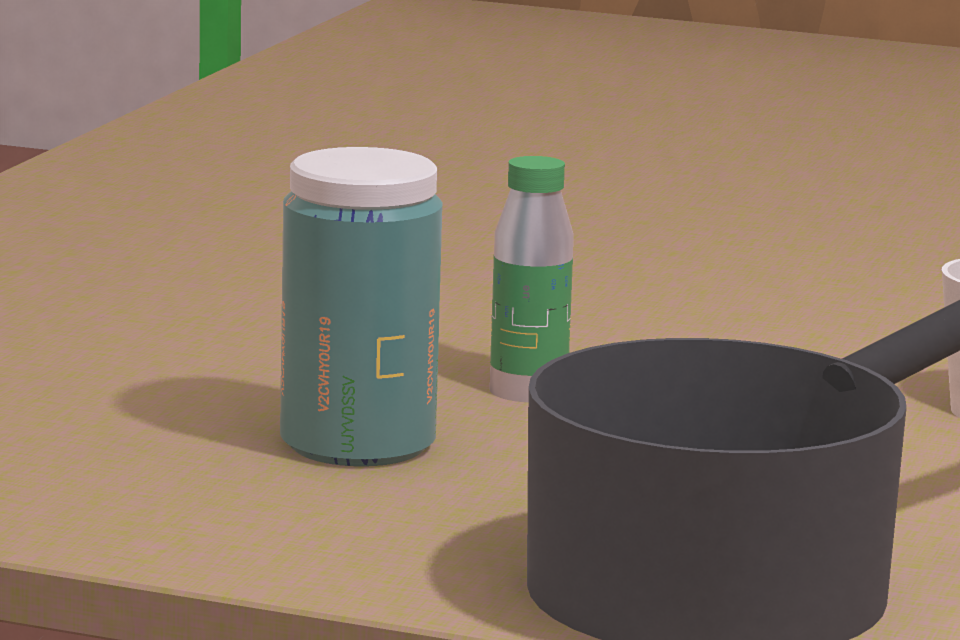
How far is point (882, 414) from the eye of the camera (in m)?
1.517

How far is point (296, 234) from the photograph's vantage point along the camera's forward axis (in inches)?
64.78

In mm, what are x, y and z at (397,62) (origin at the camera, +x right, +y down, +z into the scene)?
(-65, -203, 2608)

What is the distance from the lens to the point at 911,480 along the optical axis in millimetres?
1674

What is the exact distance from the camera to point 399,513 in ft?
5.263

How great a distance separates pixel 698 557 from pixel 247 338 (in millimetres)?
513

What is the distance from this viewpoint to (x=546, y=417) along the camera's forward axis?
4.784 feet

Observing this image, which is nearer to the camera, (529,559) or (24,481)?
(529,559)

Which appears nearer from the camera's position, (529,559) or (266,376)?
(529,559)

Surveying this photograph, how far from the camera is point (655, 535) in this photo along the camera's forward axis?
1427 mm

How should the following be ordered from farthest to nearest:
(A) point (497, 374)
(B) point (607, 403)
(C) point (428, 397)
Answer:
(A) point (497, 374) > (C) point (428, 397) > (B) point (607, 403)

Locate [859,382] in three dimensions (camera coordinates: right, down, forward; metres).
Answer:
(0.176, 0.029, 1.535)

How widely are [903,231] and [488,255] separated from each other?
28.4cm

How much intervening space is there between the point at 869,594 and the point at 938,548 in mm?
121

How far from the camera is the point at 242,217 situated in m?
2.135

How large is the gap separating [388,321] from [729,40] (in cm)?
113.9

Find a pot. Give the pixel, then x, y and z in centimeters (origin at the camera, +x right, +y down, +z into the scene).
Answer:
(720,511), at (10.3, 8.2, 141.8)

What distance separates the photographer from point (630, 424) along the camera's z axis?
5.158 ft
